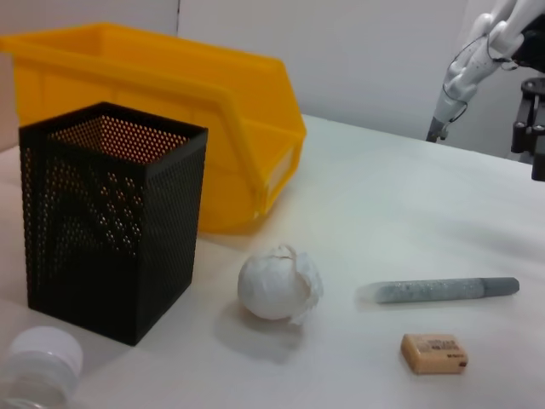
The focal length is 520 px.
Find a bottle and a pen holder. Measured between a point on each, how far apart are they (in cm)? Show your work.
Bottle: at (40, 370), depth ≈ 21.5 cm
Pen holder: at (112, 172), depth ≈ 24.7 cm
Gap across the image ≈ 8.6 cm
Depth gap = 24.7 − 21.5 = 3.2 cm
Distance = √(gap across the image² + depth gap²) = √(8.6² + 3.2²) = 9.2 cm
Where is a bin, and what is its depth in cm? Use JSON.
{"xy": [80, 78], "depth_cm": 37.5}
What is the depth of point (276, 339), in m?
0.31
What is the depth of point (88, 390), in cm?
25.7
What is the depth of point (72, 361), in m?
0.23
